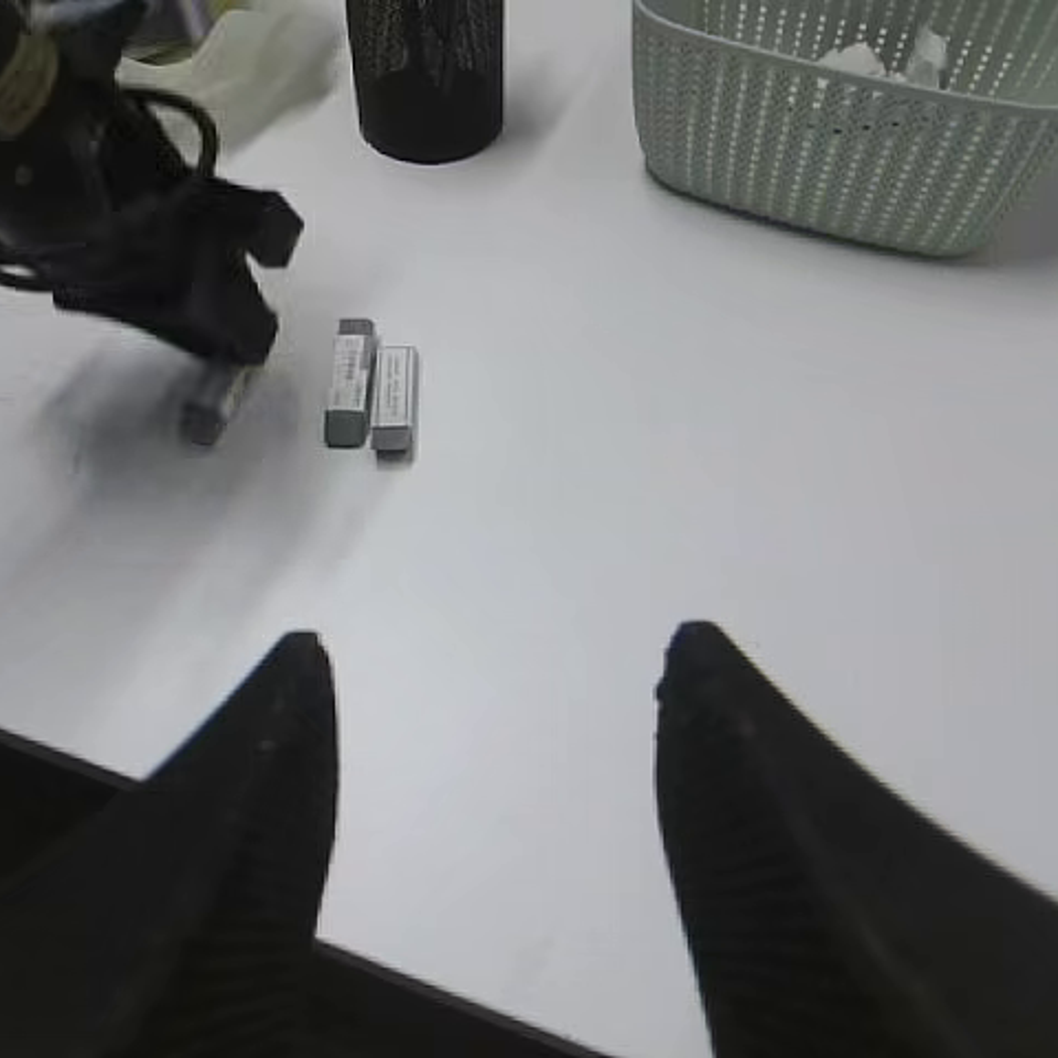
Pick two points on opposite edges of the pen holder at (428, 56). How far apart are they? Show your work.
True size ~ 7.1 cm
Edge pixels: (355, 81), (501, 81)
Apparent size = 501 - 355 = 146 px
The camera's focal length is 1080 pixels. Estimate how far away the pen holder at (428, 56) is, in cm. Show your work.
Distance = focal length * true size / apparent size = 1080 * 7.1 / 146 = 52.5 cm
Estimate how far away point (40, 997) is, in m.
0.059
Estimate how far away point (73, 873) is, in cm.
7.4
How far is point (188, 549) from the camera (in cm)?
40.1
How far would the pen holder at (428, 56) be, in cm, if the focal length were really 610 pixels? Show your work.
Distance = focal length * true size / apparent size = 610 * 7.1 / 146 = 29.7 cm
